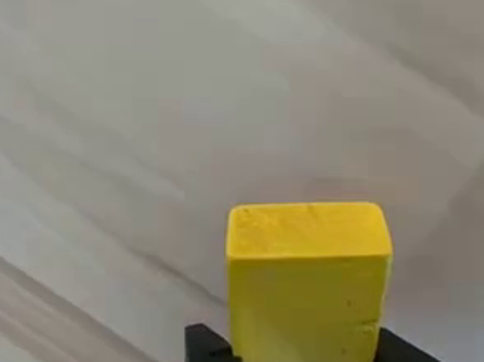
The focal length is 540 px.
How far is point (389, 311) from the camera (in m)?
0.127
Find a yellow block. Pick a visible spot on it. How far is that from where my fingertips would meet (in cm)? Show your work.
Where the fingertips would meet: pixel (314, 354), depth ≈ 10.9 cm
Yellow block: pixel (308, 250), depth ≈ 7.8 cm
Forward = object depth − fingertip depth = 7.8 − 10.9 = -3.1 cm
Right of the fingertips ≈ -0.4 cm
Down from the fingertips ≈ -2.0 cm
Total distance = √(forward² + right² + down²) = √((-3.1)² + (-0.4)² + (-2.0)²) = 3.7 cm
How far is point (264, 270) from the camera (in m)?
0.079
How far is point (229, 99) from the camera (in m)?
0.119
